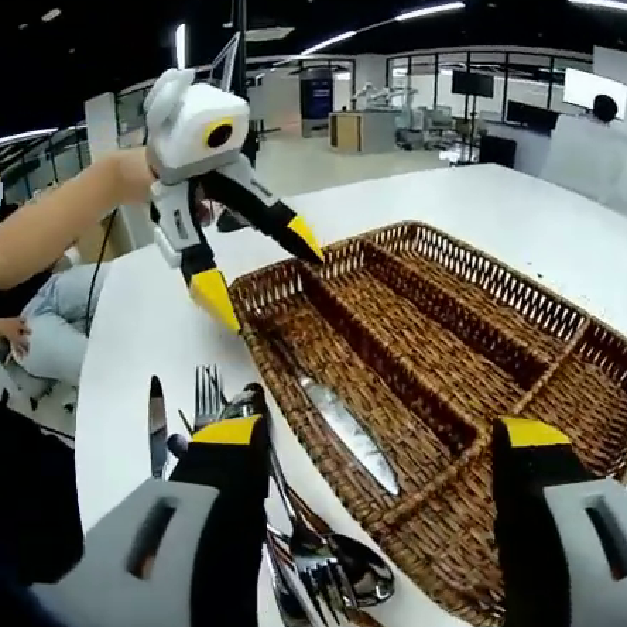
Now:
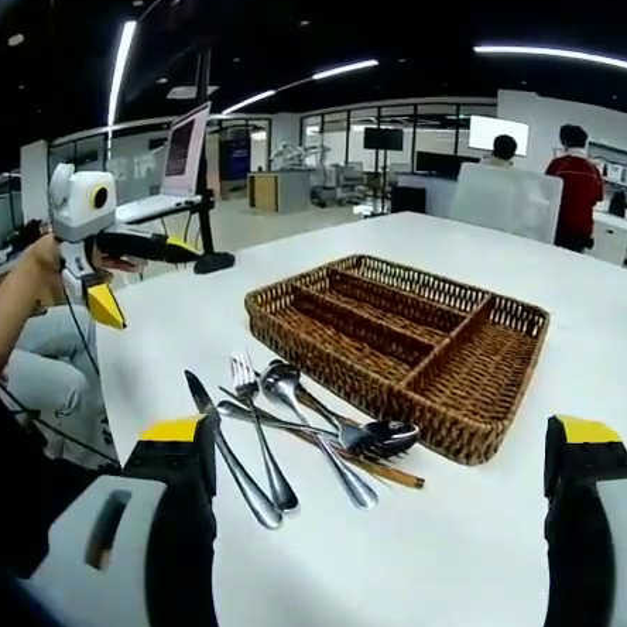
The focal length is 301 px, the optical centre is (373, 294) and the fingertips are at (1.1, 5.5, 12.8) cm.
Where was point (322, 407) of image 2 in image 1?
[283, 481]
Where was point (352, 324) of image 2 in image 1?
[367, 347]
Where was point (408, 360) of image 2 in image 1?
[438, 429]
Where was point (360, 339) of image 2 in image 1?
[377, 372]
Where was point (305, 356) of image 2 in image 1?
[277, 399]
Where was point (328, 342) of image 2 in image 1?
[330, 367]
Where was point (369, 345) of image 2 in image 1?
[387, 384]
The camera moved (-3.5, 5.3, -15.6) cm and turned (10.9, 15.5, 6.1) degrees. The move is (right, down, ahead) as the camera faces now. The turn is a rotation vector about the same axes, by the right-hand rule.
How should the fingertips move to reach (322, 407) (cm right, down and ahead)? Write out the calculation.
In image 1: (283, 481)
Lens distortion: too large to triangulate
Estimated depth ≈ 27.0 cm
Right of the camera ≈ -4.8 cm
Down from the camera ≈ 10.8 cm
Offset = (right, down, depth) - fingertips = (-4.8, 10.8, 27.0) - (1.1, 5.5, 12.8) = (-5.9, 5.3, 14.2) cm
Between the fingers? no
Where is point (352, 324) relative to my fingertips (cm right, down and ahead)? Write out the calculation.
In image 1: (367, 347)
Lens distortion: small
With the camera's turn undone = (367, 347) rotated by (-10.9, -15.5, -6.1) degrees = (290, 418)
Disparity in y = 418 - 324 = 94 px
Pixels from centre = 418 - 294 = 124 px
Depth = (focal length · move down - pixels from centre · move ahead) / disparity = (301 · 5.3 - 124 · (-15.6)) / 94 = (1595.3 - (-1934.4)) / 94 = 3529.7 / 94 = 37.5 cm
Right of the camera = (x - centre x) · depth / focal length = (352 - 373) · 37.5 / 301 = -2.6 cm
Down from the camera = (y - centre y) · depth / focal length = (324 - 294) · 37.5 / 301 = 3.7 cm
Offset = (right, down, depth) - fingertips = (-2.6, 3.7, 37.5) - (1.1, 5.5, 12.8) = (-3.7, -1.8, 24.7) cm
Between the fingers? no
